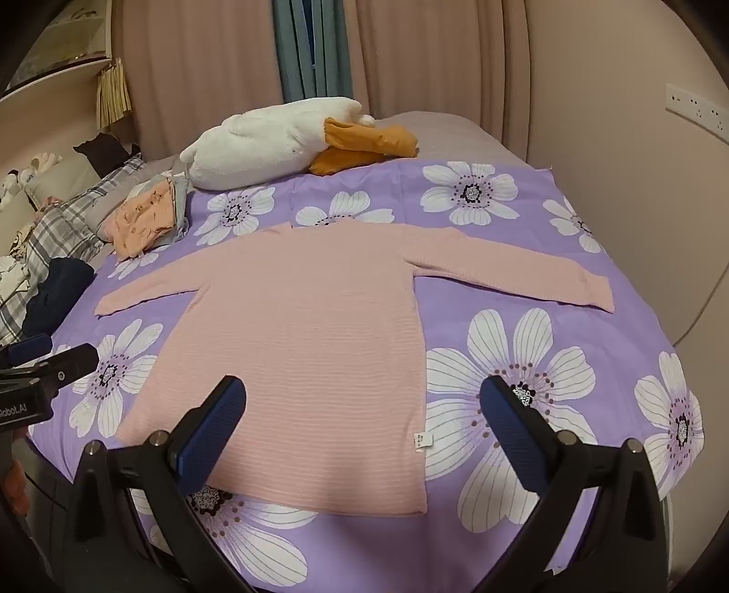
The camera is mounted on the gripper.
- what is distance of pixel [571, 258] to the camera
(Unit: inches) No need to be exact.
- Its depth is about 16 inches.
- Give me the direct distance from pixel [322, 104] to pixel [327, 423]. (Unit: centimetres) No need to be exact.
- I'd say 67 centimetres.
